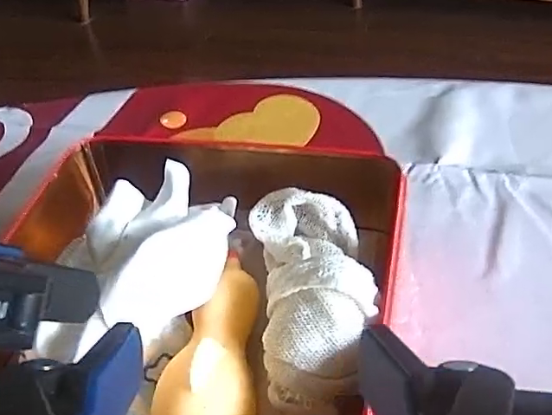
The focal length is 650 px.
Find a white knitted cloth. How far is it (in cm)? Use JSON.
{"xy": [322, 298], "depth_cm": 23.9}
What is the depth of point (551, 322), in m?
0.292
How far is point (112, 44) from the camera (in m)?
1.711
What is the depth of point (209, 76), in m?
1.519
